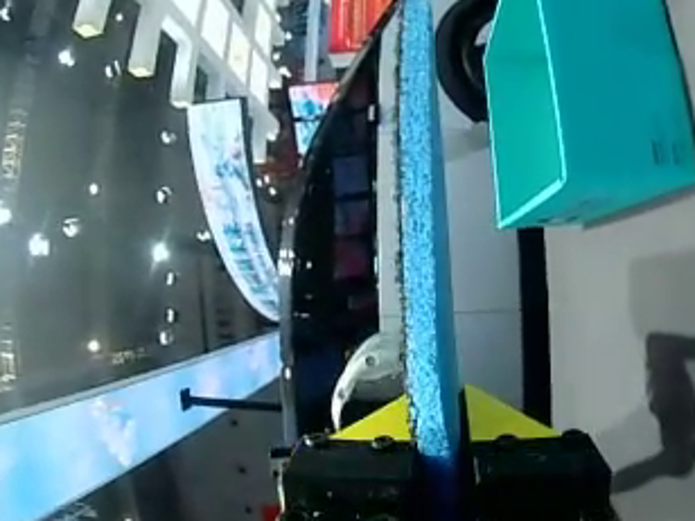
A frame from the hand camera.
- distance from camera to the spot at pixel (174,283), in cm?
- Its depth is about 694.7 cm.
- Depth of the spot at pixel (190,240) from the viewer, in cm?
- The spot at pixel (190,240) sits about 714.9 cm away.
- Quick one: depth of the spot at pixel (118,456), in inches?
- About 221.2 in from the camera.
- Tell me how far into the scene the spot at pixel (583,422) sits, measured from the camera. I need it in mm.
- The camera is 729 mm from the spot at pixel (583,422).
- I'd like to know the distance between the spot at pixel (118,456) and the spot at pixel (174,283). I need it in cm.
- Somewhere around 271.4 cm.
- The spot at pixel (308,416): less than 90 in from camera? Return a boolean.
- false
